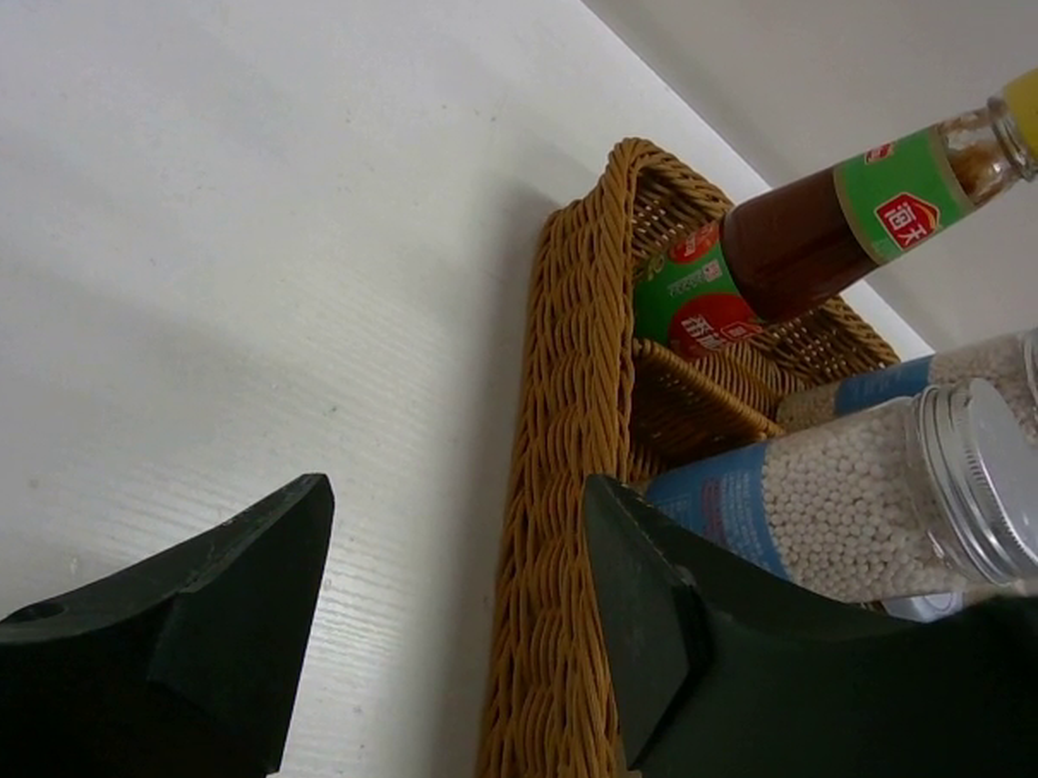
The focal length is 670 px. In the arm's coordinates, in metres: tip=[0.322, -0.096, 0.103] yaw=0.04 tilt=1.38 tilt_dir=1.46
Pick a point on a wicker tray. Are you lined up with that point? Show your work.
Wicker tray: at (616, 406)
Spot straight below the gripper: (285, 563)
Offset right in the image ≈ 0.093 m
Offset up in the image ≈ 0.059 m
Image right, in the arm's axes = (cos(yaw), sin(yaw)) = (cos(0.04), sin(0.04)) = (0.999, 0.040)
Image up, in the arm's axes = (-sin(yaw), cos(yaw)) = (-0.040, 0.999)
Move = offset right * image right + offset up * image up = 0.093 * (0.999, 0.040) + 0.059 * (-0.040, 0.999) = (0.091, 0.063) m
Goal = tip + move = (0.322, -0.096) + (0.091, 0.063) = (0.413, -0.033) m
Length of the move = sqrt(0.091^2 + 0.063^2) = 0.111 m
Lined up (within 0.02 m)? 0.111 >= 0.02, so no
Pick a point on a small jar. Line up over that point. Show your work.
Small jar: at (903, 498)
Spot straight below the gripper: (285, 563)
Offset right in the image ≈ 0.117 m
Offset up in the image ≈ 0.008 m
Image right, in the arm's axes = (cos(yaw), sin(yaw)) = (cos(0.04), sin(0.04)) = (0.999, 0.040)
Image up, in the arm's axes = (-sin(yaw), cos(yaw)) = (-0.040, 0.999)
Move = offset right * image right + offset up * image up = 0.117 * (0.999, 0.040) + 0.008 * (-0.040, 0.999) = (0.117, 0.013) m
Goal = tip + move = (0.322, -0.096) + (0.117, 0.013) = (0.439, -0.083) m
Length of the move = sqrt(0.117^2 + 0.013^2) = 0.118 m
Lined up to begin with (within 0.02 m)? 0.118 >= 0.02, so no
